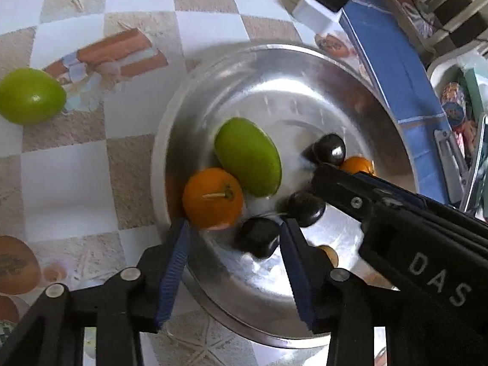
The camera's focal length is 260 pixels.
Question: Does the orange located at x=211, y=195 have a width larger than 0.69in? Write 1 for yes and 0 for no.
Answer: 1

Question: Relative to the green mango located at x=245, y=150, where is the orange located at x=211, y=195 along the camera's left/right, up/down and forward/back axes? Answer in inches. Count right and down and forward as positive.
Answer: [-0.7, 1.0, -0.7]

